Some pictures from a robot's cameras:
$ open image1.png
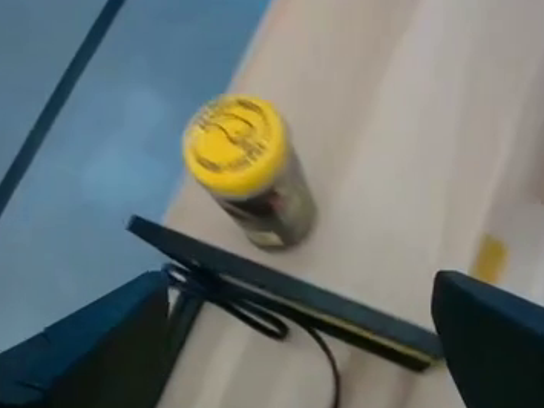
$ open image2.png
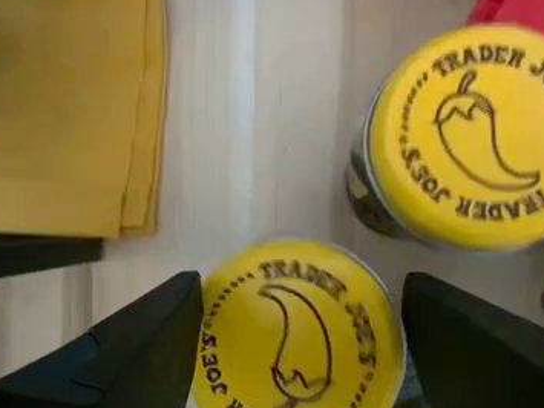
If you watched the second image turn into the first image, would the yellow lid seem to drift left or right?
left

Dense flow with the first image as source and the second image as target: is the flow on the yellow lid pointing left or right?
right

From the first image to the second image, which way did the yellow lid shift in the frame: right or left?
right

